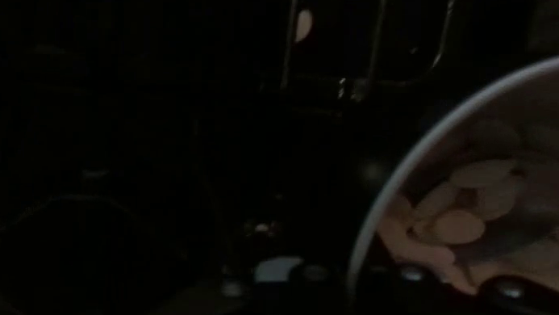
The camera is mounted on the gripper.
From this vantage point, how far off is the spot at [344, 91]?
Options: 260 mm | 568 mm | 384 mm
384 mm
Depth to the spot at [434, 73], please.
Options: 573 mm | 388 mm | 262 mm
388 mm
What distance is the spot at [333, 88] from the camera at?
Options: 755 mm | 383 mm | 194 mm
383 mm
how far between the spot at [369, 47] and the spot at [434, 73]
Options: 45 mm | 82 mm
45 mm
